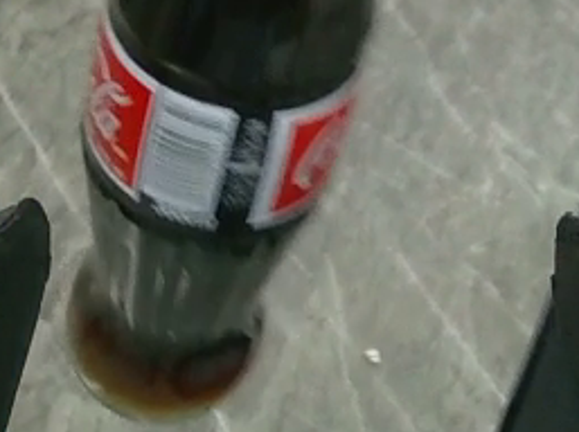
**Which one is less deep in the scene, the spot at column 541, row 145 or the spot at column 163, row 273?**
spot at column 163, row 273

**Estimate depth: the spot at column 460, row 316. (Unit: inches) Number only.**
18.3

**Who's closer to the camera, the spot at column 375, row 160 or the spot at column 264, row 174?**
spot at column 264, row 174

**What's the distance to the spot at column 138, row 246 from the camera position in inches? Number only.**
8.0

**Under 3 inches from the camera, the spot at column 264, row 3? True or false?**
False

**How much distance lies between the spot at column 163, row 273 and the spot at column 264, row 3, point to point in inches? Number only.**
3.2

